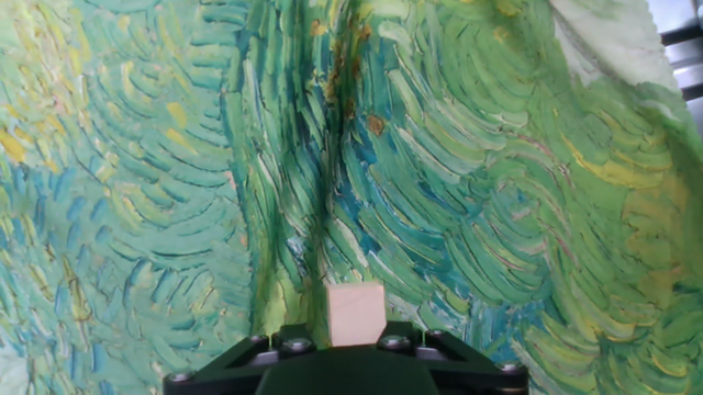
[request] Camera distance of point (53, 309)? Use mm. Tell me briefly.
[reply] Along the camera's viewing axis, point (53, 309) is 276 millimeters out.
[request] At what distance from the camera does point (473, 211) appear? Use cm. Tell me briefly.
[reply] From the lens, point (473, 211) is about 30.9 centimeters away.
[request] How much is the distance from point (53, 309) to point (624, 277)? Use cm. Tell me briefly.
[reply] The direct distance between point (53, 309) and point (624, 277) works out to 34.1 centimeters.
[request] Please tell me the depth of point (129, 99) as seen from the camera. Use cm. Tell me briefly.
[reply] The distance between the lens and point (129, 99) is 29.2 centimeters.
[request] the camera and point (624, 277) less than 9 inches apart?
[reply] No.
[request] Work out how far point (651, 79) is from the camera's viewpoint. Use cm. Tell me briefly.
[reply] In this image, the depth of point (651, 79) is roughly 33.1 centimeters.
